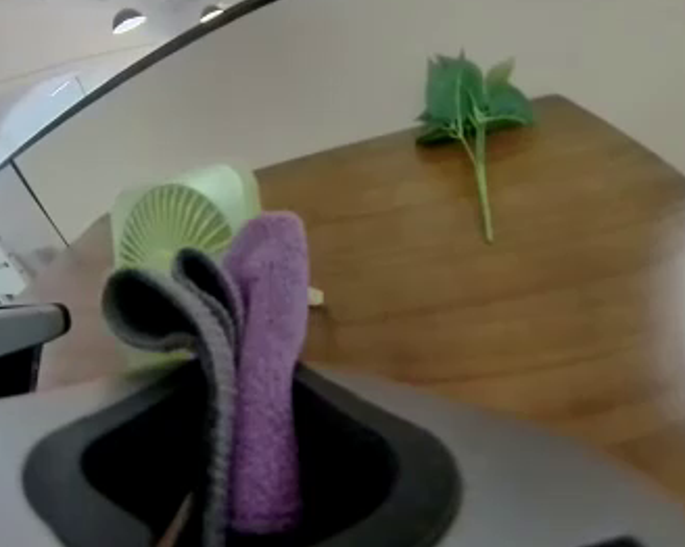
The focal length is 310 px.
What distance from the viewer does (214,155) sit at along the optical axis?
519 millimetres

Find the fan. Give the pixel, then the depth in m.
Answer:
[174,220], 0.165 m

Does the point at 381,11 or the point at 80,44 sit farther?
the point at 80,44

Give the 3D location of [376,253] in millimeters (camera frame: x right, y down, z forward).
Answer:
(30, -17, 283)

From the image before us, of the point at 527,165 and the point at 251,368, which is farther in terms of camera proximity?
the point at 527,165

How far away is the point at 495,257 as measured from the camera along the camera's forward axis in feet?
0.791

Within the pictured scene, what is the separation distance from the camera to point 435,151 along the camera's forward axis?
0.393 metres

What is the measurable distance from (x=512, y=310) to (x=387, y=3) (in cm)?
41.3

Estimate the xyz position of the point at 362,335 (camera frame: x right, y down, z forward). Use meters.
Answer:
(0.014, 0.042, 0.225)

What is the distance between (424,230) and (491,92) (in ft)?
0.698

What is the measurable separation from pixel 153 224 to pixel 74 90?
20.863 feet

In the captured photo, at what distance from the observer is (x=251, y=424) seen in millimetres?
91

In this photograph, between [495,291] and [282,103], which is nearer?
[495,291]

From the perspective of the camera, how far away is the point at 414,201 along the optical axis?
0.325 m

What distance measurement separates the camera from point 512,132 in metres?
0.368

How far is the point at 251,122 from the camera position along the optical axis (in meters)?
0.473

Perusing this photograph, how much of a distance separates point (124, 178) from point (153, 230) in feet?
1.861

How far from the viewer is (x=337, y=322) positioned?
0.239 m

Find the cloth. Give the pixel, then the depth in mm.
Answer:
[262, 355], 95 mm
